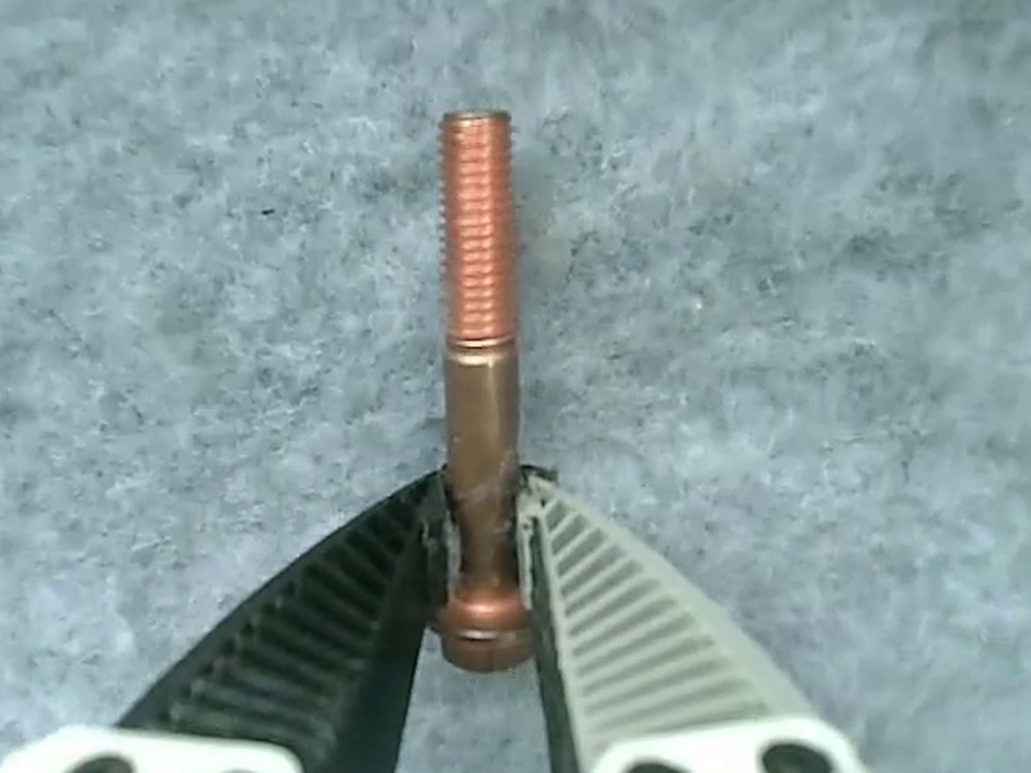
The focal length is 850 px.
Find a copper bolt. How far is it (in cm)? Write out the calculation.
Pixel: (484, 620)
Opposite edges: (465, 112), (486, 669)
Size in the image = √((486 − 465)² + (669 − 112)²) = 557 px
Physical size ≈ 7.5 cm
Distance = focal length × physical size ÷ size in the image = 850 × 7.5 ÷ 557 = 11.4 cm
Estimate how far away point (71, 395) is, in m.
0.138
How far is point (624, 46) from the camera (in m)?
0.114
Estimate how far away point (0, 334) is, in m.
0.137
